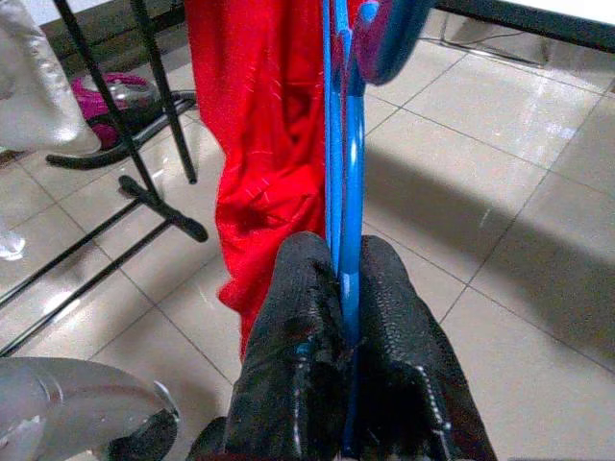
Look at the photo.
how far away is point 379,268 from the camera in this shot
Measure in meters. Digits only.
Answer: 0.075
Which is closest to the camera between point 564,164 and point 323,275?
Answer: point 323,275
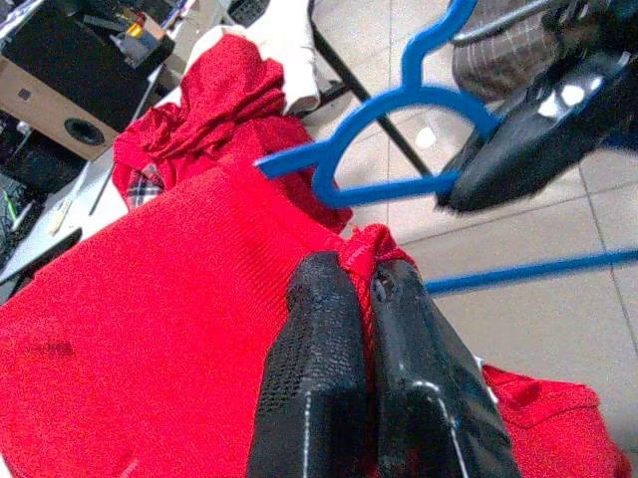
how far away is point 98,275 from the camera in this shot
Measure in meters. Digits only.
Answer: 0.108
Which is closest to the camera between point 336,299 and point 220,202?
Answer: point 336,299
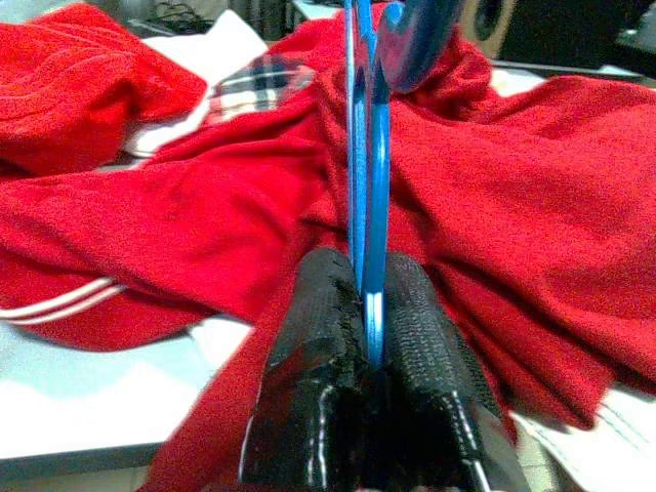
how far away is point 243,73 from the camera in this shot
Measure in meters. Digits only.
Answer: 0.295
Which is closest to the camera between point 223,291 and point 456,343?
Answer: point 456,343
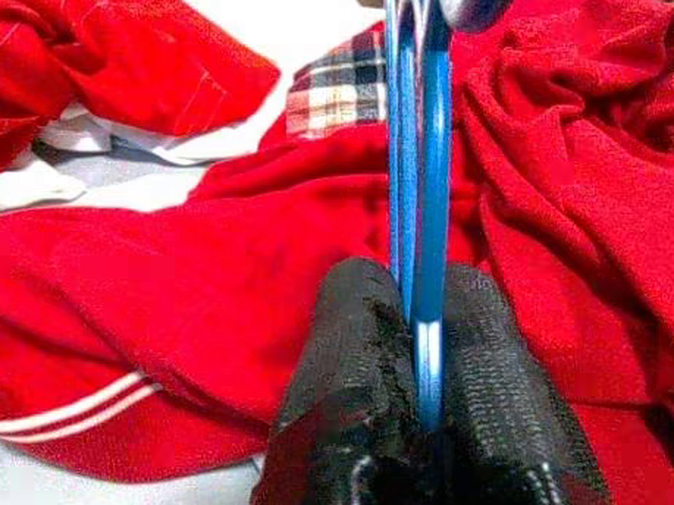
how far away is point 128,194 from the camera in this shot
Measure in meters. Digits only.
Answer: 0.315
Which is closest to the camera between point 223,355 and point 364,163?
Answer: point 223,355
